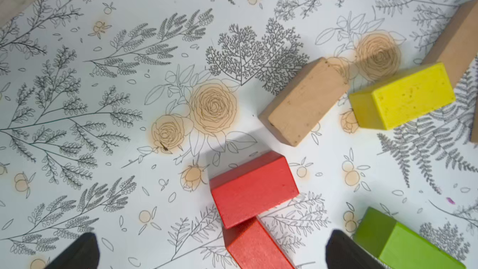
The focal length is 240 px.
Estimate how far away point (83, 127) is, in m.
0.193
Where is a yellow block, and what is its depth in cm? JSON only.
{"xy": [417, 90], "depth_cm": 17.7}
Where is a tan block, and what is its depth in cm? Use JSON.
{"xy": [467, 32], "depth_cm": 19.6}
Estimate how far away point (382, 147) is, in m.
0.204
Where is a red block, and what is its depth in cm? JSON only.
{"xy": [251, 188], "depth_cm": 17.1}
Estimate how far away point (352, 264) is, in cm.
7.3
